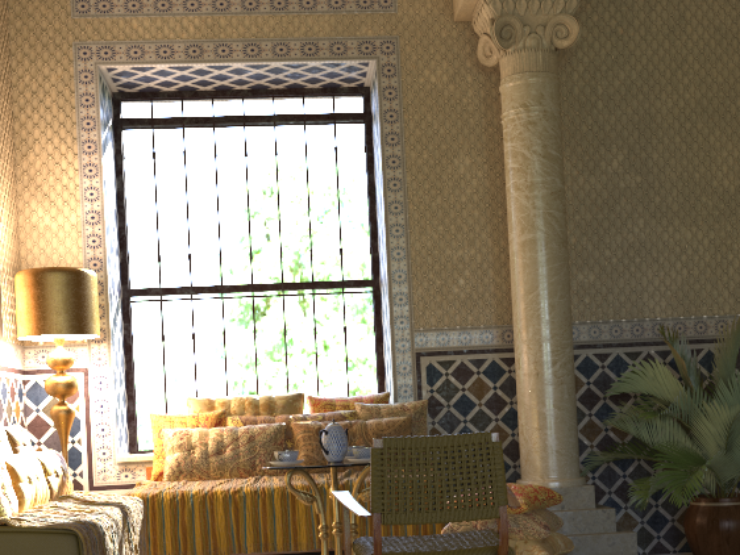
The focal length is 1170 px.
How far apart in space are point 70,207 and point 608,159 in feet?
18.2

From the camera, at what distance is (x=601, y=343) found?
1209 cm

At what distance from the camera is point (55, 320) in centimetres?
1062

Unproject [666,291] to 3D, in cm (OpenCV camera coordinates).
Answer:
(312, 15, 1222)

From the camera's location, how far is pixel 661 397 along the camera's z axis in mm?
10993

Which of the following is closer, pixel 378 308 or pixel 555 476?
pixel 555 476

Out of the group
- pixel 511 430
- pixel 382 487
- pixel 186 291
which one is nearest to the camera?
pixel 382 487

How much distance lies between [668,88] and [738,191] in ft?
4.30

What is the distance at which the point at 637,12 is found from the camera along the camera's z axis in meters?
12.6

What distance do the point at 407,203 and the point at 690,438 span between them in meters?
3.71

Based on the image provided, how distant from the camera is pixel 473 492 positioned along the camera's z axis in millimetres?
5427

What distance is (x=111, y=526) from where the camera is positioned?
7.92 m

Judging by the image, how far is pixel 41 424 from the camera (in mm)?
11617

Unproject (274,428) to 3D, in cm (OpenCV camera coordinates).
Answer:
(-91, 144, 1109)

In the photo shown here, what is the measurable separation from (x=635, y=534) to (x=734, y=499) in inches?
37.5

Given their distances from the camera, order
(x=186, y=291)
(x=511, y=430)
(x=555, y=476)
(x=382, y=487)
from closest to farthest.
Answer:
(x=382, y=487), (x=555, y=476), (x=511, y=430), (x=186, y=291)

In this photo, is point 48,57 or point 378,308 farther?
point 378,308

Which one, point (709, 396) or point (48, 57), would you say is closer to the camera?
point (709, 396)

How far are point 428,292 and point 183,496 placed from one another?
11.0 ft

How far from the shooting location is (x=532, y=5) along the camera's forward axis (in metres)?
11.4

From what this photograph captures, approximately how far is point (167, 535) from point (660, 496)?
202 inches

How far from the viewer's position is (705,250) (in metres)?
12.3

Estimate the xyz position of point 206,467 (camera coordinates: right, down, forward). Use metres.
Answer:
(-1.54, 1.79, 10.89)
